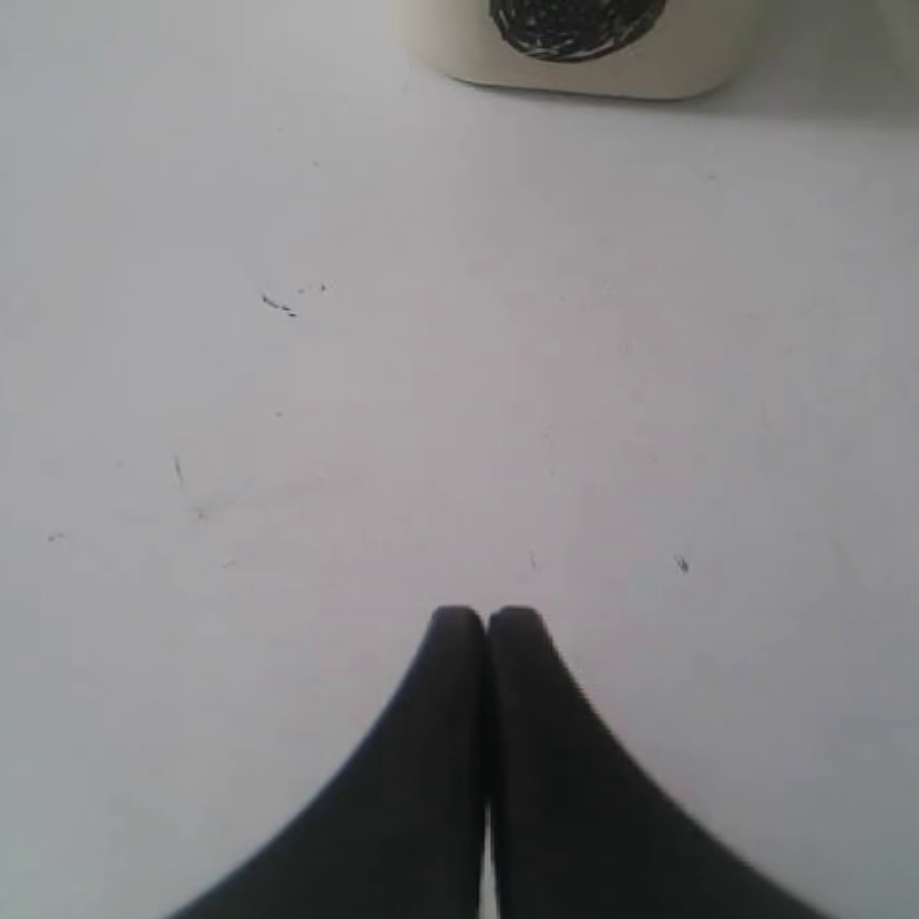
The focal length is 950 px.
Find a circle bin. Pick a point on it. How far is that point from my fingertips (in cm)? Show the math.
Where the fingertips would meet: pixel (485, 676), depth ≈ 12.0 cm
Circle bin: pixel (576, 41), depth ≈ 37.3 cm
Ahead = object depth − fingertip depth = 37.3 − 12.0 = 25.3 cm
Right of the fingertips ≈ 3.9 cm
Down from the fingertips ≈ -18.0 cm
Total distance = √(ahead² + right² + down²) = √(25.3² + 3.9² + (-18.0)²) = 31.3 cm
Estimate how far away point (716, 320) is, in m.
0.320
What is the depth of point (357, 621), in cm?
23.2
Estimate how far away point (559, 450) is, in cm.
27.5
